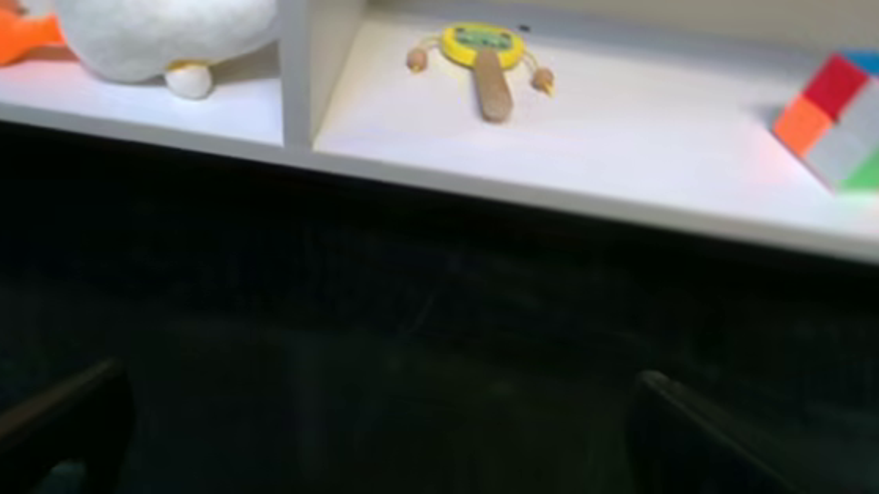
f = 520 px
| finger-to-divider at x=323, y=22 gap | 0.176 metres |
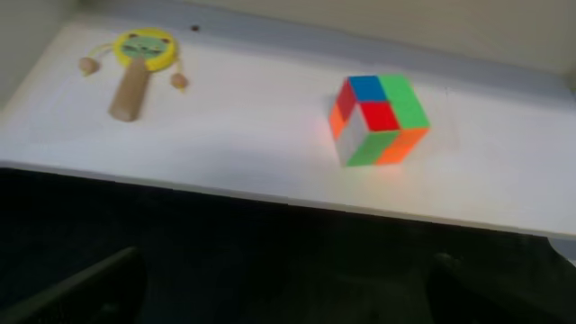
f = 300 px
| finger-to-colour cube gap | 0.131 metres |
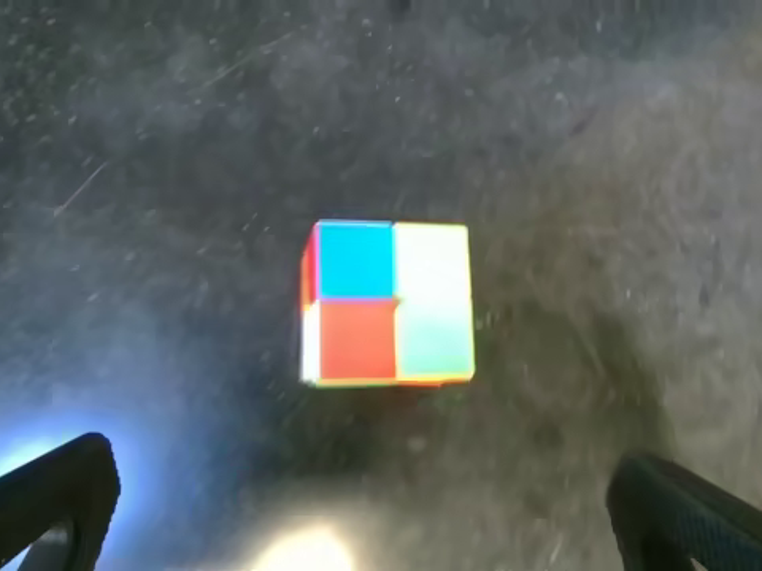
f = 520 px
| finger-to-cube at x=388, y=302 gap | 0.069 metres |
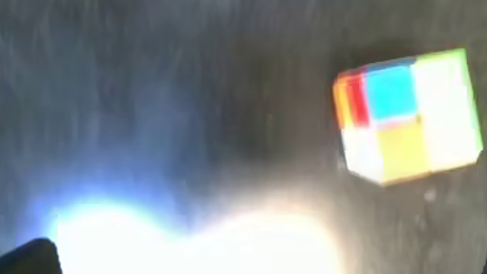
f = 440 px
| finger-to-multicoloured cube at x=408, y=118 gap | 0.126 metres |
